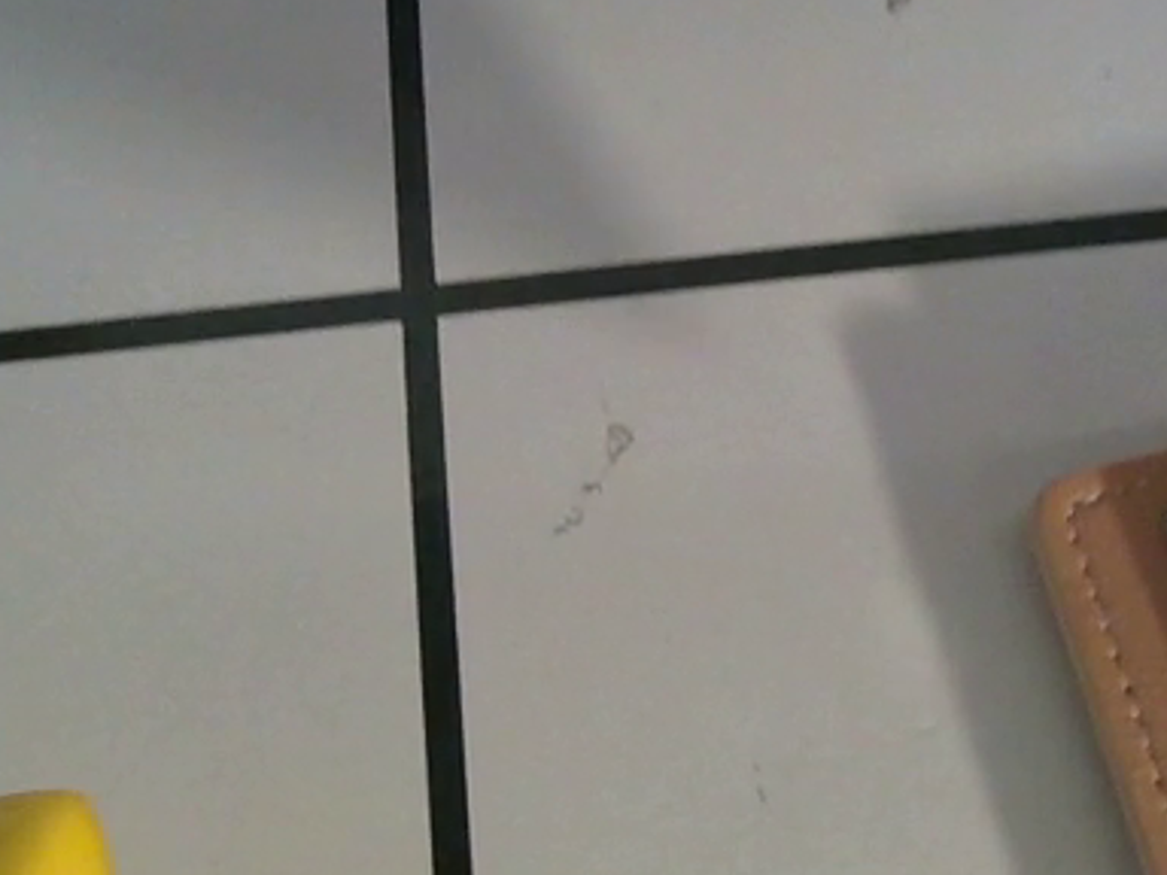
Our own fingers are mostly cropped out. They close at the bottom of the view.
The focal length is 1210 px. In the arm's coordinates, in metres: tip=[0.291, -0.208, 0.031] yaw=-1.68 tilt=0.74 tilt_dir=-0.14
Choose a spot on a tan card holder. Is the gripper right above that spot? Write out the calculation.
Tan card holder: at (1162, 715)
Spot straight below the gripper: (690, 839)
Offset right in the image ≈ 0.046 m
Offset up in the image ≈ 0.011 m
Image right, in the arm's axes = (cos(yaw), sin(yaw)) = (cos(-1.68), sin(-1.68)) = (-0.109, -0.994)
Image up, in the arm's axes = (-sin(yaw), cos(yaw)) = (0.994, -0.109)
Move = offset right * image right + offset up * image up = 0.046 * (-0.109, -0.994) + 0.011 * (0.994, -0.109) = (0.006, -0.047) m
Target = tip + move = (0.291, -0.208) + (0.006, -0.047) = (0.297, -0.255) m
Distance to move = sqrt(0.006^2 + (-0.047)^2) = 0.047 m
Lined up (within 0.02 m)? 0.047 >= 0.02, so no
